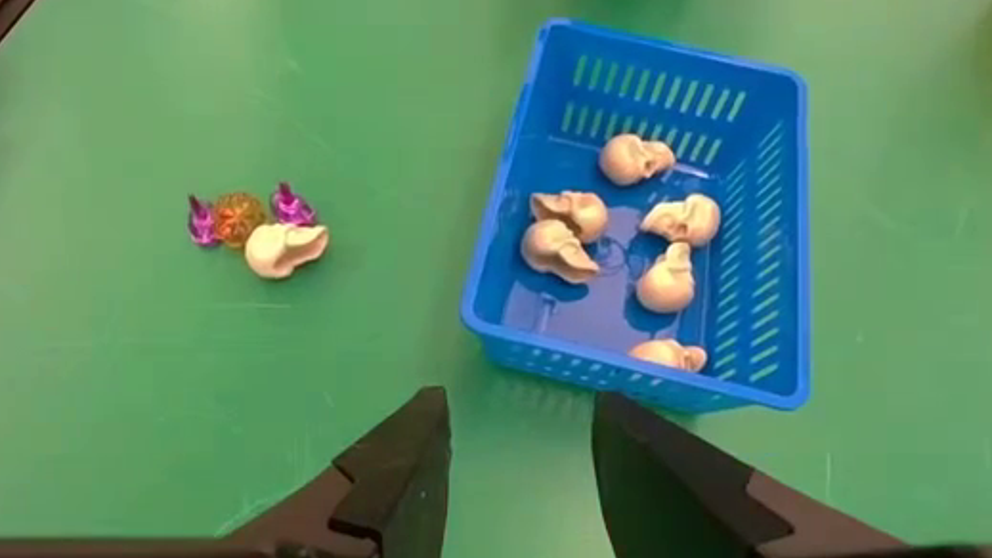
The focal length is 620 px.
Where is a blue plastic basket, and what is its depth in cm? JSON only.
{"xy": [614, 85], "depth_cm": 27.2}
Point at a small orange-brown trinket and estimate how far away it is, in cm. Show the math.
Position in the image: (239, 214)
Edge pixels: (219, 236), (252, 197)
Apparent size = √((252 − 219)² + (236 − 197)²) = 51 px
Physical size ≈ 2.2 cm
Depth = focal length × physical size / apparent size = 620 × 2.2 / 51 = 26.7 cm
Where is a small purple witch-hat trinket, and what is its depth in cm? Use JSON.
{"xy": [291, 209], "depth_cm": 27.3}
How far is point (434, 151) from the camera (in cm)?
30.2
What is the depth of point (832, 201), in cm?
30.1
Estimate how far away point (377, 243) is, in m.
0.277
